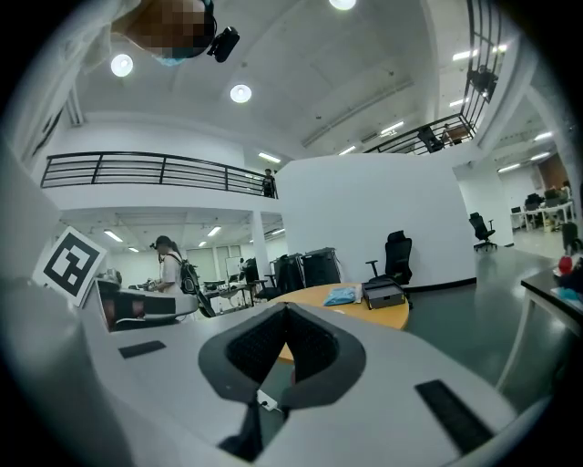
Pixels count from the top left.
Prompt: What's the distance between point (403, 260) and point (276, 230) in feet?
Response: 16.8ft.

Prompt: Which one's nearer, the table at pixel (387, 314) or point (305, 155)?
Response: The table at pixel (387, 314).

Prompt: what is distance of point (339, 261) to the camera
Measure in feet.
Response: 8.7ft.

Prompt: Now determine: point (348, 120) or point (199, 155), which is farther from the camera?
Response: Point (348, 120).

Prompt: How distant is the table at pixel (387, 314) from point (348, 120) in feet?
Response: 21.8ft.

Prompt: For this image, determine the depth of point (276, 230). Measure in feet.
Response: 20.1ft.

